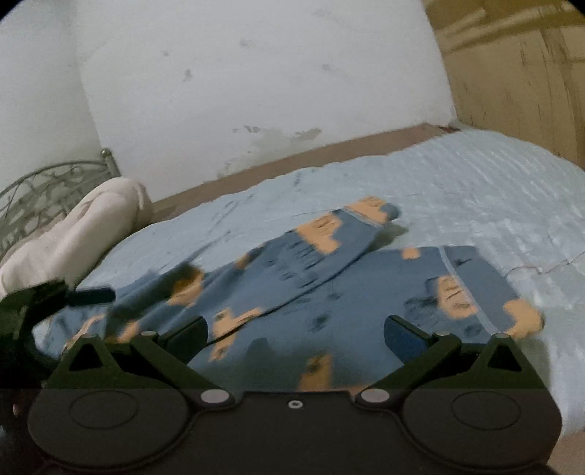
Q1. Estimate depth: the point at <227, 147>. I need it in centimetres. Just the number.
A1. 145

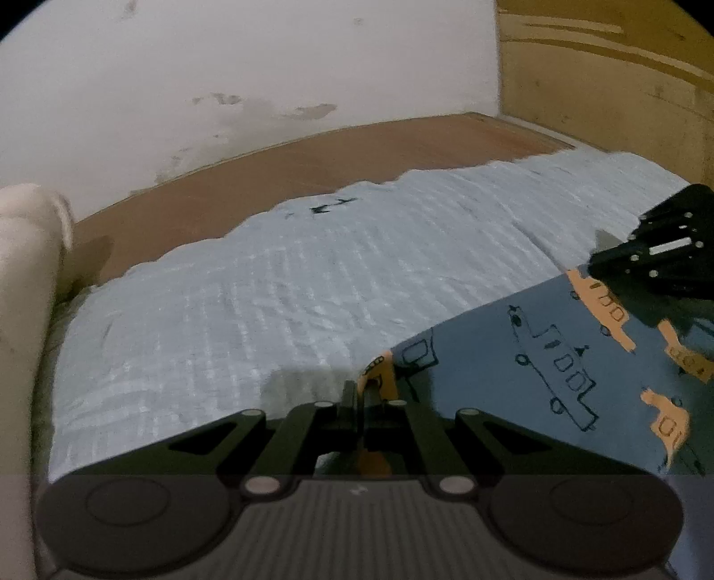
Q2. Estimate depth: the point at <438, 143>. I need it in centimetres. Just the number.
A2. 80

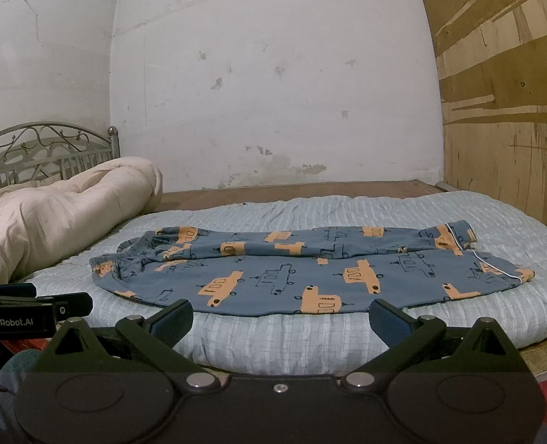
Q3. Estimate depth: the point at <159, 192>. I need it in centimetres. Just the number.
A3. 112

